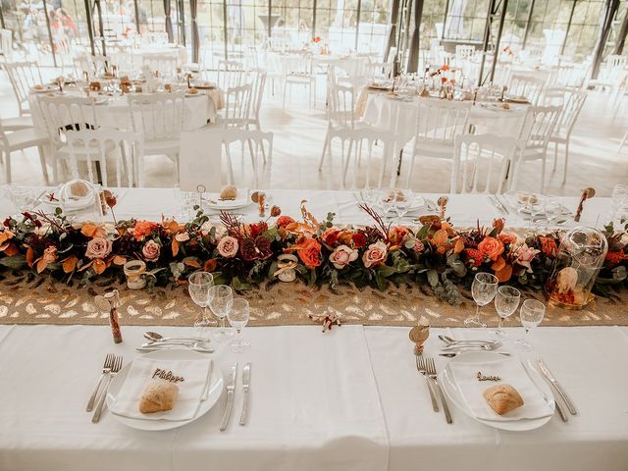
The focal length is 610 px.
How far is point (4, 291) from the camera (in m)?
1.669
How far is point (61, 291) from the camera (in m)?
1.684
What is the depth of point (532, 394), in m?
1.345
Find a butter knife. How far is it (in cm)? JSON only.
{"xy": [230, 396], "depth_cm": 132.5}
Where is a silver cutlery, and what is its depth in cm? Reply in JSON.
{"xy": [439, 388], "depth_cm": 137.2}
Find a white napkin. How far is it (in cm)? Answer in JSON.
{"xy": [507, 377], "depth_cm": 139.2}
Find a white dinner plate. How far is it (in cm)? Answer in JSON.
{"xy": [168, 423], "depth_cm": 124.8}
